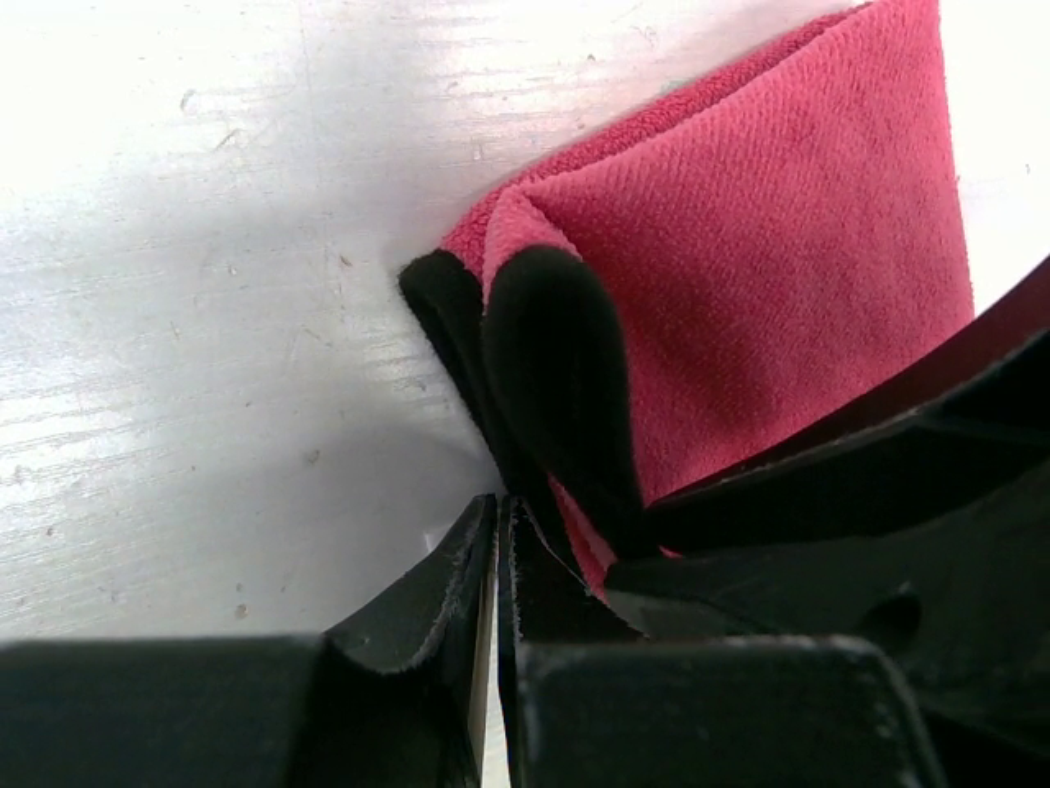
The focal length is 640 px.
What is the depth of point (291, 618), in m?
0.138
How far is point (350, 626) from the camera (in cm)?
7.8
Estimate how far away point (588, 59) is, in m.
0.134
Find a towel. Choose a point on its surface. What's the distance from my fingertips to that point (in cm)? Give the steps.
Where the fingertips would meet: at (500, 505), depth ≈ 14.8 cm
Towel: at (668, 296), depth ≈ 13.1 cm
Forward = object depth - fingertip depth = 13.1 - 14.8 = -1.7 cm
Right of the fingertips ≈ 3.5 cm
Down from the fingertips ≈ -4.5 cm
Straight-line distance = √(forward² + right² + down²) = √((-1.7)² + 3.5² + (-4.5)²) = 5.9 cm
